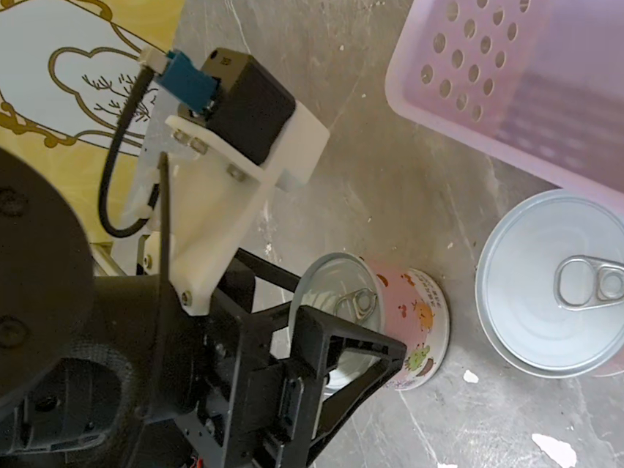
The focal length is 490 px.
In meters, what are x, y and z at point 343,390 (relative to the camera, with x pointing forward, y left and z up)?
(0.242, -0.017, -0.072)

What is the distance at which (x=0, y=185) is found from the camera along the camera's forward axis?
13.3 centimetres

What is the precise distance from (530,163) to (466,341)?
132 millimetres

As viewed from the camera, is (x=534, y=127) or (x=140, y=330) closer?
(x=140, y=330)

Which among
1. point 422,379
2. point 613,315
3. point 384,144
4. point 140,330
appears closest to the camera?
point 613,315

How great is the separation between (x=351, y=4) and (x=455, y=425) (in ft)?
1.024

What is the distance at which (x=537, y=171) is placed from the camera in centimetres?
18.3

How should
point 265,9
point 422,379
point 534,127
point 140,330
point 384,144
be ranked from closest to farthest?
1. point 140,330
2. point 534,127
3. point 422,379
4. point 384,144
5. point 265,9

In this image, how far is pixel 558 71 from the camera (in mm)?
271

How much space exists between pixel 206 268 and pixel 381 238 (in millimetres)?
167

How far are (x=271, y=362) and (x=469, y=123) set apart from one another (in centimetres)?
17.0

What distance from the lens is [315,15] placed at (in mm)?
450

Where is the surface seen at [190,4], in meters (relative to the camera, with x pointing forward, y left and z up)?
(0.619, 0.119, 0.226)

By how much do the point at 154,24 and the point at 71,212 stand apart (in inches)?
21.52

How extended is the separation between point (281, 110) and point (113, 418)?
0.126 metres

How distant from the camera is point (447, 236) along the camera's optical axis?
0.309m

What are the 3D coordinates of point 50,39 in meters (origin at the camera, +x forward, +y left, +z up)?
(0.604, 0.246, 0.175)

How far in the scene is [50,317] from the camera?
125mm

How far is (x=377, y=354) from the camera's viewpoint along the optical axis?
0.792 ft

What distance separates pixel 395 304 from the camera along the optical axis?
27.1 cm

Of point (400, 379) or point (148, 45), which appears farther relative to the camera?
point (148, 45)

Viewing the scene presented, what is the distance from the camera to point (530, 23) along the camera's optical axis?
0.920 feet

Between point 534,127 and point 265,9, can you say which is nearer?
point 534,127
